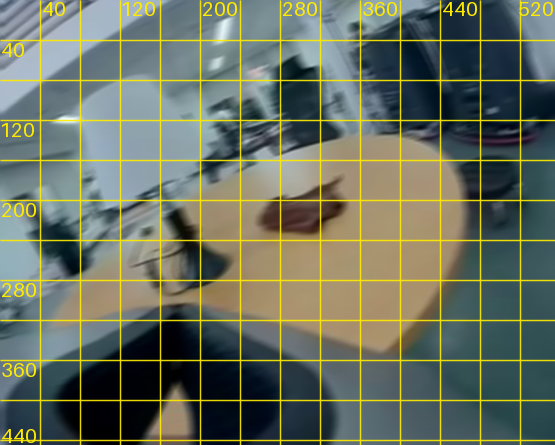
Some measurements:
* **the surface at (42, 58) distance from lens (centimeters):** 182.4
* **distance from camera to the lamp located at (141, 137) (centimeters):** 31.8
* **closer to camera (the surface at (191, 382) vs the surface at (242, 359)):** surface at (242, 359)
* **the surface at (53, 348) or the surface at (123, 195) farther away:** surface at (123, 195)
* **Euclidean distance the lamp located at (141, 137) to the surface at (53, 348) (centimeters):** 32.5
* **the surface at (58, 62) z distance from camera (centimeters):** 190.8
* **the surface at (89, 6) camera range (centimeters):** 179.2
